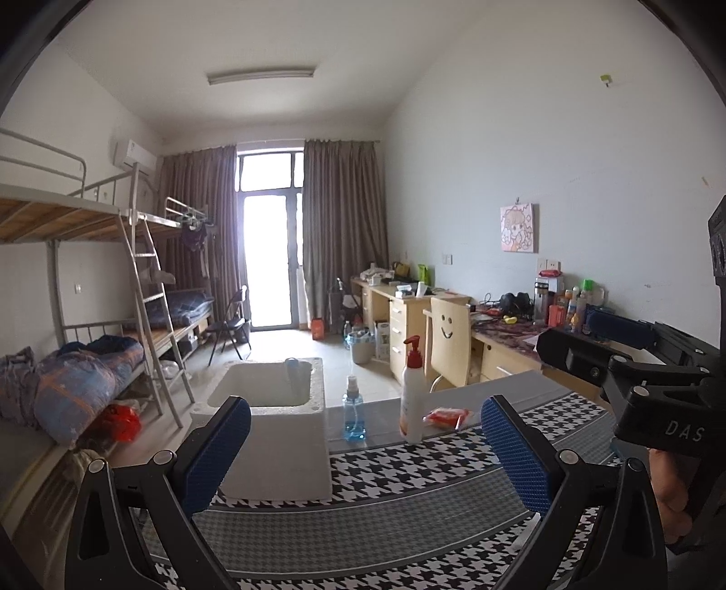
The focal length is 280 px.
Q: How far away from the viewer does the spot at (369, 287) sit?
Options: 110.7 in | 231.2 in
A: 110.7 in
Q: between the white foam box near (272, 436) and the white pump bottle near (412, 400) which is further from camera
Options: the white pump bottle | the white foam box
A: the white pump bottle
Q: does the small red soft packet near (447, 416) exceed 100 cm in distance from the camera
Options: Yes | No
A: No
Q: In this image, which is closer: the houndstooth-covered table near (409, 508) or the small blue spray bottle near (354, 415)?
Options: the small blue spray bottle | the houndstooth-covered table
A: the houndstooth-covered table
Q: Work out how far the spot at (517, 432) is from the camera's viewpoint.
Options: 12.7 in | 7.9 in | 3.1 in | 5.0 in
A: 3.1 in
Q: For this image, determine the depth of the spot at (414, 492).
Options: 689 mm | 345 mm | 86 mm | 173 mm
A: 345 mm
